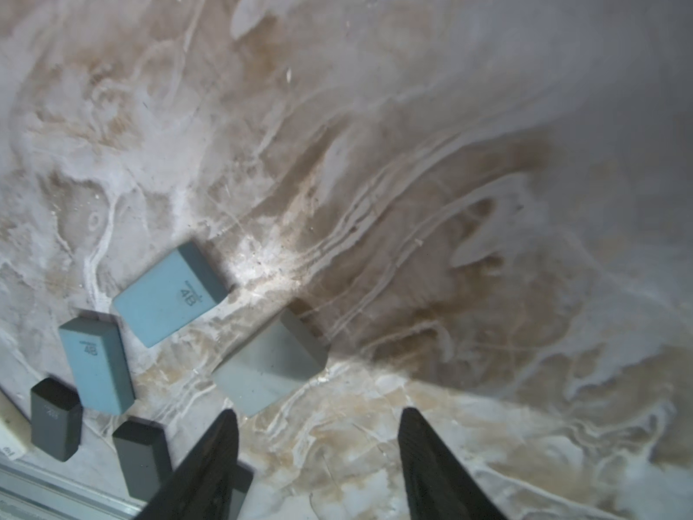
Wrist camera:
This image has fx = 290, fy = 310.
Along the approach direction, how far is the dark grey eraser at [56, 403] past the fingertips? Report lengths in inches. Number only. 1.8
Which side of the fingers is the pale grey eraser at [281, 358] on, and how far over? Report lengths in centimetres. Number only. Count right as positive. -1.5
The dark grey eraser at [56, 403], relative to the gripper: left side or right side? left
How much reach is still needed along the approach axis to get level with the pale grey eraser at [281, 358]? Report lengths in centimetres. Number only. 2.0
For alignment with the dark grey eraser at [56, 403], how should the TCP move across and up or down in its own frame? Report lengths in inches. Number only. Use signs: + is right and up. (-5.6, -1.9)
